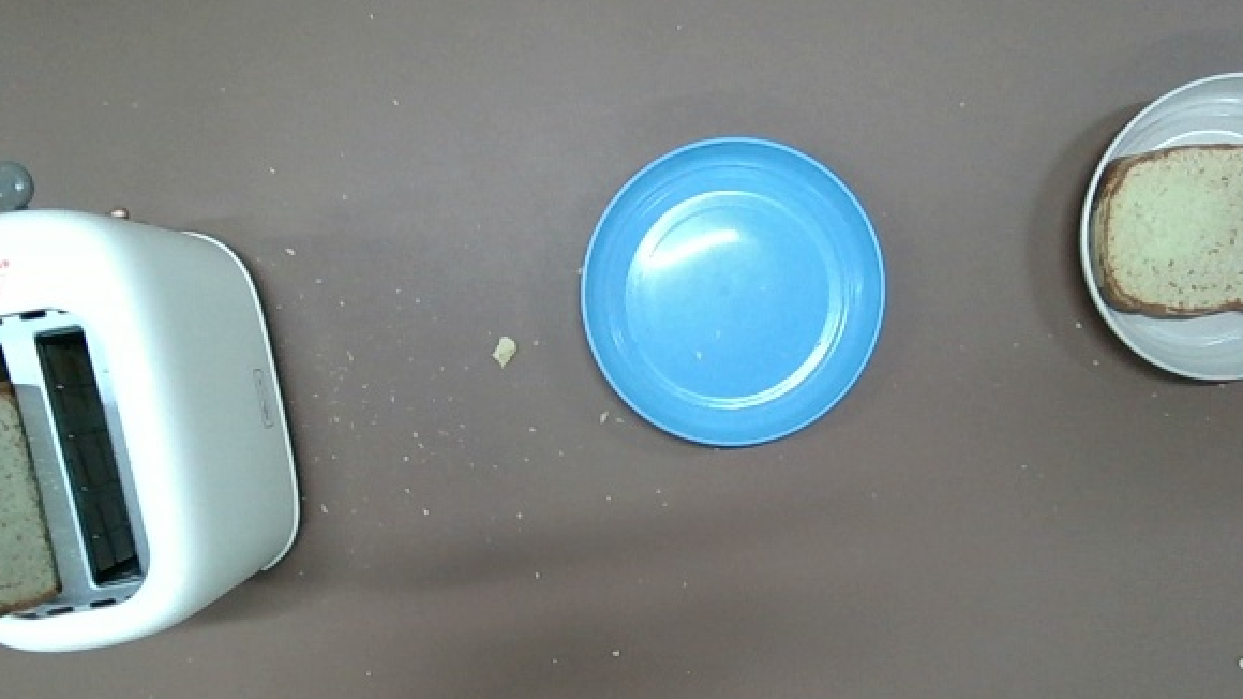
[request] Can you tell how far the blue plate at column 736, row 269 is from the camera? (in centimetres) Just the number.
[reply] 55.3
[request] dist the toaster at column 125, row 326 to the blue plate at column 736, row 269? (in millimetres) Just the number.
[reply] 361
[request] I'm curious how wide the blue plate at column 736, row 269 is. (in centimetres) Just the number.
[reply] 19.8
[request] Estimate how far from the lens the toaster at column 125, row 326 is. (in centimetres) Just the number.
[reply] 40.3
